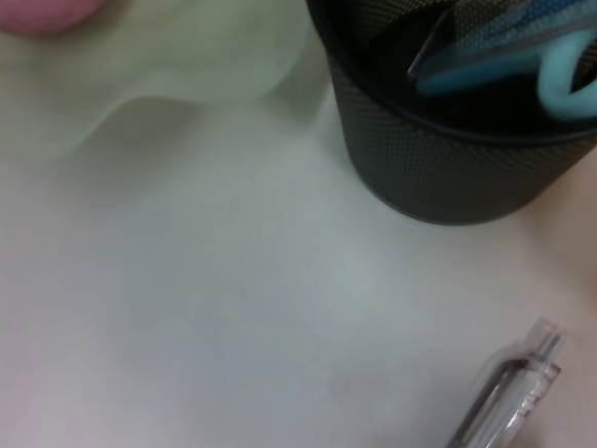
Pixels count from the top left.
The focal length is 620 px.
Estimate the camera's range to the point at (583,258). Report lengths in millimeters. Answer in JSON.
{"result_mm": 205}
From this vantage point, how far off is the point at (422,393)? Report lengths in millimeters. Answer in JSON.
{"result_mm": 206}
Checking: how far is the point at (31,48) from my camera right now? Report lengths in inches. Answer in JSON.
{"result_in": 9.6}
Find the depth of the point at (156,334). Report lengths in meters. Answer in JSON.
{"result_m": 0.222}
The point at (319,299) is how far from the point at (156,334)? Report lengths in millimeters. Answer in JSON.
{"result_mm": 60}
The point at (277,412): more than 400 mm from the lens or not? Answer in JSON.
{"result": false}
